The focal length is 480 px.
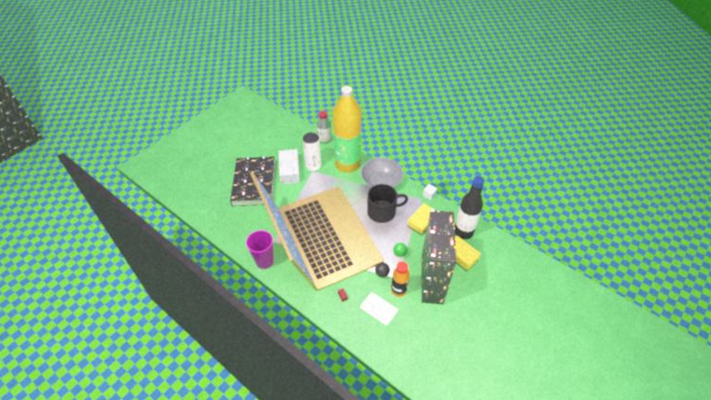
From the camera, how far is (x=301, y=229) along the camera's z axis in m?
1.438

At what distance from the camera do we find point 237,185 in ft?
5.031

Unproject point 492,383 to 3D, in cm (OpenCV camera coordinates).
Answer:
(32.8, 44.0, 116.9)

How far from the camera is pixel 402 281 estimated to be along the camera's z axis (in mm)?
1250

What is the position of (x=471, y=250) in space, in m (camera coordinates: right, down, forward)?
(0.326, 0.143, 1.366)

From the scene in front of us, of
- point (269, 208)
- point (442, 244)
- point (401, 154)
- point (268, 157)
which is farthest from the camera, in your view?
point (401, 154)

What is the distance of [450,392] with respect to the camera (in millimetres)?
1154

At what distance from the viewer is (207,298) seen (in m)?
1.279

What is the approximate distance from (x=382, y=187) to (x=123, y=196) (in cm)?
166.5

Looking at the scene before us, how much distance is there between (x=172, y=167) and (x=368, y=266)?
0.768m

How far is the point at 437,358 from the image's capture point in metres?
1.207

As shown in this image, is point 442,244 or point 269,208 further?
point 269,208

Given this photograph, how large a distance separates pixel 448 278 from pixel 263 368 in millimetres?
599

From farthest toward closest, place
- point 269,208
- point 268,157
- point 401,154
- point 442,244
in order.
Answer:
point 401,154
point 268,157
point 269,208
point 442,244

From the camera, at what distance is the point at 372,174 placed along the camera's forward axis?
159.4 cm

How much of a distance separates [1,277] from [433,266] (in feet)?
6.897

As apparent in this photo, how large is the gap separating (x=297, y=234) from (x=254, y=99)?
685 mm

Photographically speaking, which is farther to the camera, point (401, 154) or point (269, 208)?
point (401, 154)

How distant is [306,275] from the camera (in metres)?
1.239

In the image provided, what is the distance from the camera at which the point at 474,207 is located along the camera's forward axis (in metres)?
1.323

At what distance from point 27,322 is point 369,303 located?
1.651 metres

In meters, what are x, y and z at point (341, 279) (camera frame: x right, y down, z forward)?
(-0.038, 0.220, 1.337)

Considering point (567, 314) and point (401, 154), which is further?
point (401, 154)
